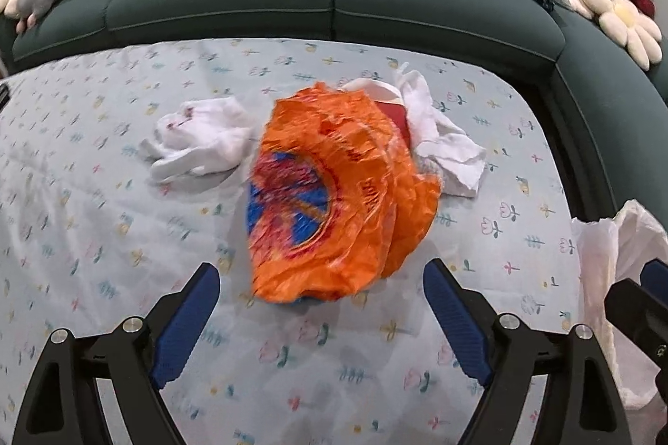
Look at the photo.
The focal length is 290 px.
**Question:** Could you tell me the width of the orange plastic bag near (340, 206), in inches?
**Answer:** Approximately 4.6 in.

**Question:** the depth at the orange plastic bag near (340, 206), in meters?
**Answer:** Approximately 0.161 m.

